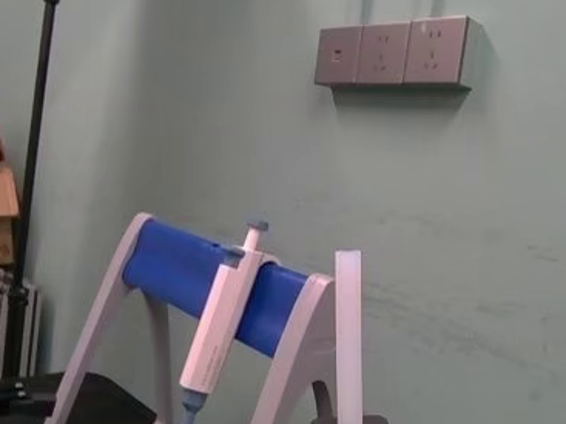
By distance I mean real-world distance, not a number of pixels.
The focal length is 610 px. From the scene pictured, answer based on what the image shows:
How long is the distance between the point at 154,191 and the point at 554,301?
2.878 feet

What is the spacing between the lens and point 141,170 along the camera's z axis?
1.362 meters

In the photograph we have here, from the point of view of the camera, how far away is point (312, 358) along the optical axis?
452mm

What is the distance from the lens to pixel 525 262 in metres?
0.714

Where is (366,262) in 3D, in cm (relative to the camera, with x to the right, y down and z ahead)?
(12.3, 7.5, 88.9)

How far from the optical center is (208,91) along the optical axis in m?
1.195

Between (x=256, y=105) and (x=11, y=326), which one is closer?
(x=256, y=105)

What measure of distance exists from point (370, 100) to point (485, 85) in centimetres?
18.5

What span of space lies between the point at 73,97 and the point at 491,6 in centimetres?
119.6

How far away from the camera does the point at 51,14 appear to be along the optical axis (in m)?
1.132

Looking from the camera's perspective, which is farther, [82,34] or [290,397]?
[82,34]

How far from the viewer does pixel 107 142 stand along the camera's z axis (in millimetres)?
1481

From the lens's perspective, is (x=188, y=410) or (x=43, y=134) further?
(x=43, y=134)

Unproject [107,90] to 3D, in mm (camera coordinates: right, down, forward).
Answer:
(-424, -295, 1493)

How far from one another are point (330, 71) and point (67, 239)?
99.6cm

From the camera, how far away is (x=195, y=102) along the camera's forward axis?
1.224 metres

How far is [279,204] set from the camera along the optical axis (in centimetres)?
103.0
